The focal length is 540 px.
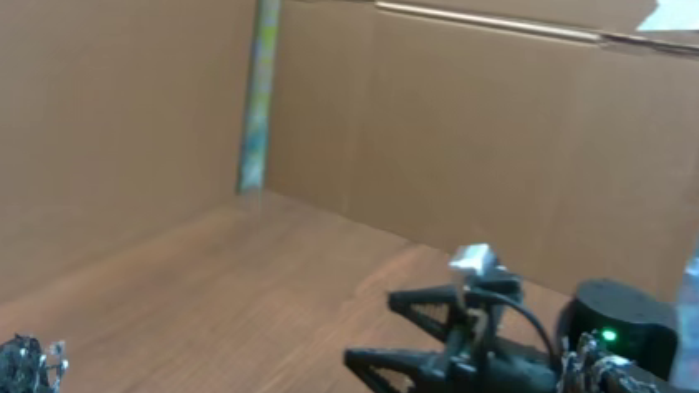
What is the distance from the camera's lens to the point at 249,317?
775 millimetres

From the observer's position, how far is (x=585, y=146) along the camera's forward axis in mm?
903

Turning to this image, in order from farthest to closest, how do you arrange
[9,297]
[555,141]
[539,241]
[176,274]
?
[539,241] → [555,141] → [176,274] → [9,297]

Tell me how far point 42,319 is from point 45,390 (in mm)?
712

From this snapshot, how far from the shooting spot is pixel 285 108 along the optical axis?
114.2 centimetres

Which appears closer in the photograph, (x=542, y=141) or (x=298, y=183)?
(x=542, y=141)

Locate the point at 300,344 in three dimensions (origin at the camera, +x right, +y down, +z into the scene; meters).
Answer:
(-0.068, 0.201, 0.740)

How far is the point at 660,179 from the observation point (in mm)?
872

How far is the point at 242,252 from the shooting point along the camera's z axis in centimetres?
94.0

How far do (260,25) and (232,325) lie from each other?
2.034 feet

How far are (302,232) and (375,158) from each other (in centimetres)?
20.7

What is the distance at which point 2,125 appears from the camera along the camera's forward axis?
652 mm

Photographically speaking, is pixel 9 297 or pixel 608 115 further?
pixel 608 115

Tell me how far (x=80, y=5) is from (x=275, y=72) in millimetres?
475

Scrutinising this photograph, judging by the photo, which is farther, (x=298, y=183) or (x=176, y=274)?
(x=298, y=183)

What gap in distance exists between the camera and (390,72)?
39.97 inches

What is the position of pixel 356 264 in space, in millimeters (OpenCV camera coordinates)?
(11, 120, 966)

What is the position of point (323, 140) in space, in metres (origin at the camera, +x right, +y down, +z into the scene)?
(-0.056, -0.118, 1.123)

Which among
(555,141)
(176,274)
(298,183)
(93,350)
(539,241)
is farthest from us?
(298,183)

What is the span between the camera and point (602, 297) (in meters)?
0.406

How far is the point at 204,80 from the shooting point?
3.209ft

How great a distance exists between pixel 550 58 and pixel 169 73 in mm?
632

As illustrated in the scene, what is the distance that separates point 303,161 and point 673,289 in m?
0.708
